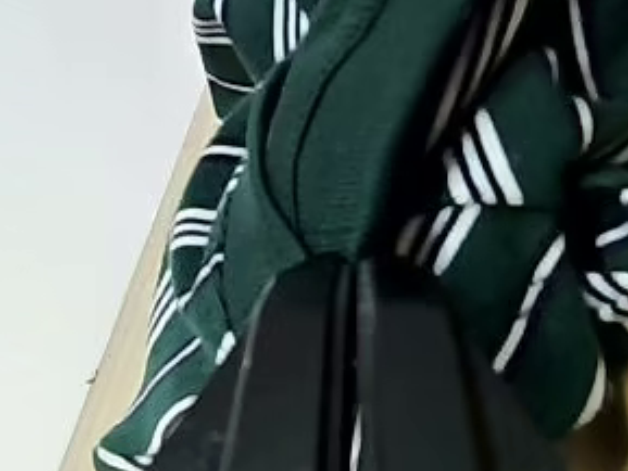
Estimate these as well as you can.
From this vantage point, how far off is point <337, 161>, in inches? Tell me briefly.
3.8 in.
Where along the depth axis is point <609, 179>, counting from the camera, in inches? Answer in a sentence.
Point <609, 179> sits about 4.3 in away.
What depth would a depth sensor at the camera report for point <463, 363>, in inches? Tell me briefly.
2.7 in from the camera.
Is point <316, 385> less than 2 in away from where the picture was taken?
no
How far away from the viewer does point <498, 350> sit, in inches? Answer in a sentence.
I'd say 3.6 in.
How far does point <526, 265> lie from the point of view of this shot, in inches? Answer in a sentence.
The depth is 3.7 in.
